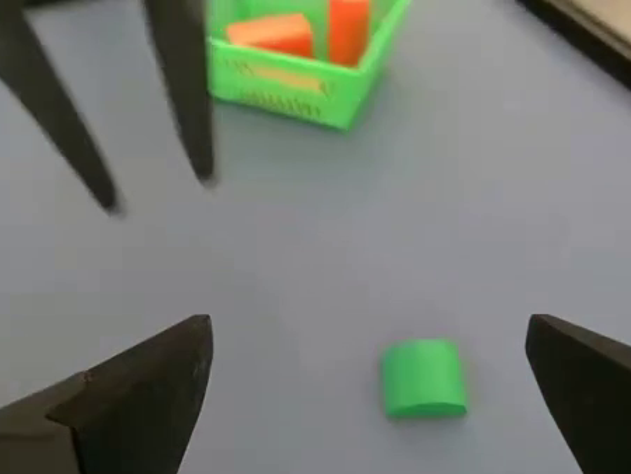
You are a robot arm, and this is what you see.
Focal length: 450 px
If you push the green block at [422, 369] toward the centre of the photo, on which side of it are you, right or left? right
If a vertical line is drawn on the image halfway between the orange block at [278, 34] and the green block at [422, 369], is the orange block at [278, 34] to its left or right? left
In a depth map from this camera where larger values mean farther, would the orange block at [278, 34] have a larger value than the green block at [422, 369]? yes
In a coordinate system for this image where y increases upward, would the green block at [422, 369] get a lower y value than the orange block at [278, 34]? yes
